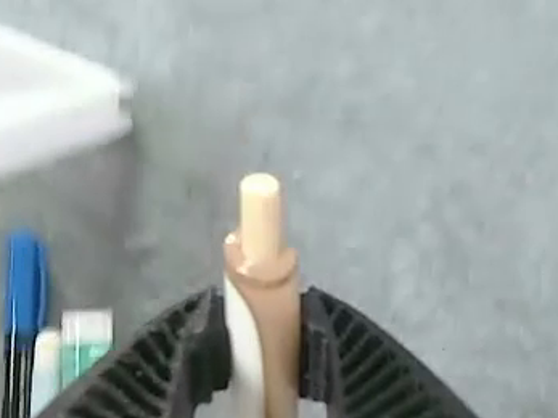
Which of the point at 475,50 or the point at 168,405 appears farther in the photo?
the point at 475,50

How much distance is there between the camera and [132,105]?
32.2 cm

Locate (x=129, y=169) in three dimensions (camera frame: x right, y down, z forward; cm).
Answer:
(-6.4, -1.7, 31.5)

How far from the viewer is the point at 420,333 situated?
1.031 feet

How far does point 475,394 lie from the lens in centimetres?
31.1

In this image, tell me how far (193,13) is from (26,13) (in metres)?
0.072

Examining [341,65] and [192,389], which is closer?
[192,389]

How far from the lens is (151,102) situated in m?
0.323

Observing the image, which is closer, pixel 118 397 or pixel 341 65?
pixel 118 397

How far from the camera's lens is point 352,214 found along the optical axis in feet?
1.061

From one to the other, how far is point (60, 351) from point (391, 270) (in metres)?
0.141

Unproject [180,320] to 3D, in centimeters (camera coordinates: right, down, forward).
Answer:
(-1.7, 1.9, 12.5)

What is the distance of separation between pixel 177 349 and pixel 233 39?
24.2cm

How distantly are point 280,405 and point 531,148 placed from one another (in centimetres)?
25.2

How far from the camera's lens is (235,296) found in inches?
4.93

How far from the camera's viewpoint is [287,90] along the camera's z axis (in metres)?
0.334

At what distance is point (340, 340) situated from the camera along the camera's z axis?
0.389 ft
